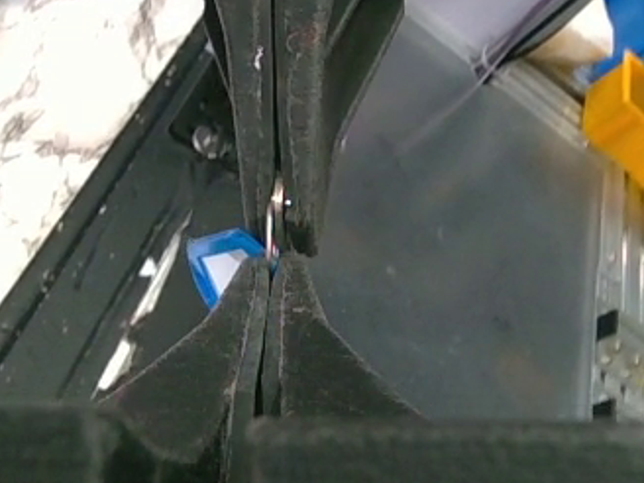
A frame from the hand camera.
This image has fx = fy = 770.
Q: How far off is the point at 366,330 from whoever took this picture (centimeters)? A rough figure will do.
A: Close to 66 cm.
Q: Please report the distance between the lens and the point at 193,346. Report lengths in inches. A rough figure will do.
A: Roughly 4 in.
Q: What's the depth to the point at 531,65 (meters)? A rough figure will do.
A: The point at 531,65 sits about 1.02 m away.
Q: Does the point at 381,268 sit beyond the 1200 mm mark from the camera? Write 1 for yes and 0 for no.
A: 0
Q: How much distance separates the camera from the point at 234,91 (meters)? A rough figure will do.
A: Depth: 0.14 m.
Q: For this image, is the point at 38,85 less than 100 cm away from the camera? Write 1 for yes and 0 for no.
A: 1
